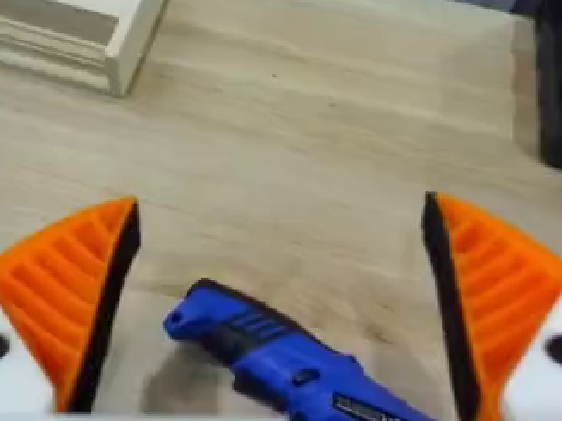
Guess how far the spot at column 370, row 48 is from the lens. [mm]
about 523 millimeters
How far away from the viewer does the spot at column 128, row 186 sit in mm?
about 447 millimeters
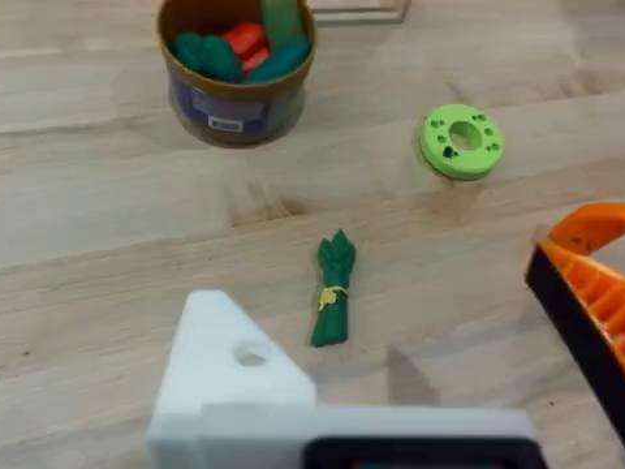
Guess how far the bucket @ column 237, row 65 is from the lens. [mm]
about 418 millimeters
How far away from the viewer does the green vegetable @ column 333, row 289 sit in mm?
about 404 millimeters
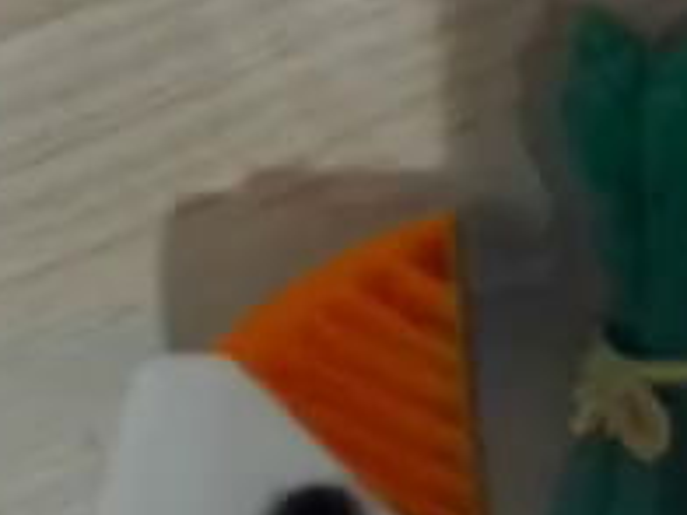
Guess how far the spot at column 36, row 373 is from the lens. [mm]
about 209 millimeters
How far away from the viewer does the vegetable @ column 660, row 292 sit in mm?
about 183 millimeters
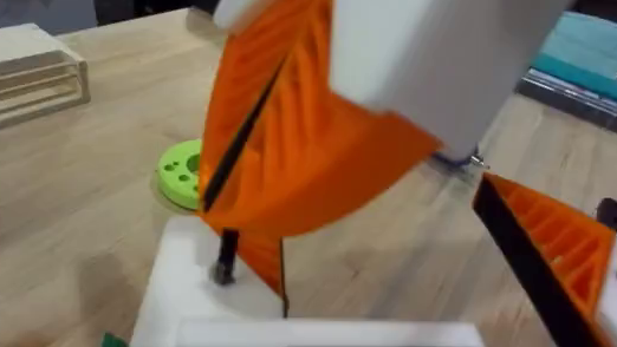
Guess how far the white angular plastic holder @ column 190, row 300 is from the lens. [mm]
about 100 millimeters
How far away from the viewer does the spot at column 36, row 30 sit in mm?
about 477 millimeters
